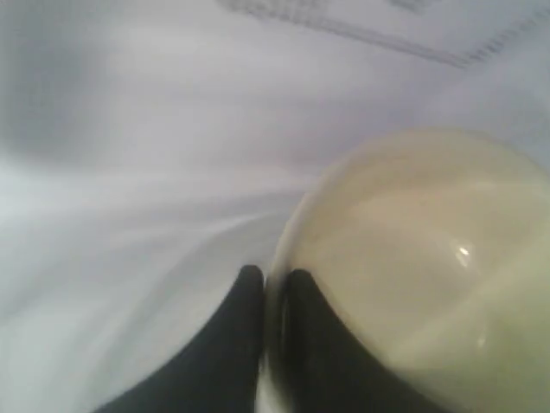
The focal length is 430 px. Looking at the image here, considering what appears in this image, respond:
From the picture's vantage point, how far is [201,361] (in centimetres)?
7.4

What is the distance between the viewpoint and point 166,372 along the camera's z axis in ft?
0.23

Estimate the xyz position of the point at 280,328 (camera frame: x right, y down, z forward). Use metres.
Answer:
(0.001, 0.028, 0.100)

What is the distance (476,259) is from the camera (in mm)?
176

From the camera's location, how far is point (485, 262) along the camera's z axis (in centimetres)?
17.6

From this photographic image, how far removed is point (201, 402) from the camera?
0.06 meters

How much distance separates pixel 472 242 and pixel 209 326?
5.12 inches

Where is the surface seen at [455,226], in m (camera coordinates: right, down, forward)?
(0.073, 0.008, 0.175)

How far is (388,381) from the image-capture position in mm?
71

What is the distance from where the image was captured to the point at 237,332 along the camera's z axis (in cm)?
8.4

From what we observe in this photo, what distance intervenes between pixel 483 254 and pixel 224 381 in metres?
0.14

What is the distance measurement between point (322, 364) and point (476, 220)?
0.13m

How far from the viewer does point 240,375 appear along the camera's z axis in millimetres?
71

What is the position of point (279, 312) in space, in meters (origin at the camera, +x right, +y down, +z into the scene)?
(0.001, 0.025, 0.100)

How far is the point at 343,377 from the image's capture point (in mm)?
71
